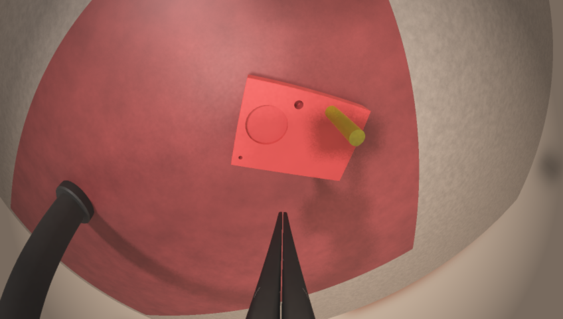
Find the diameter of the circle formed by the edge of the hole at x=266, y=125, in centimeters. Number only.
4.1
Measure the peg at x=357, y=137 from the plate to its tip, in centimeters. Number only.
5.9
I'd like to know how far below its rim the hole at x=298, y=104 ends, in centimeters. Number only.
1.2
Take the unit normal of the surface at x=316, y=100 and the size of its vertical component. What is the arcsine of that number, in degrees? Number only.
90
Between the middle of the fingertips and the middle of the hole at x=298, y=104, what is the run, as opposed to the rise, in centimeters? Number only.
4.5
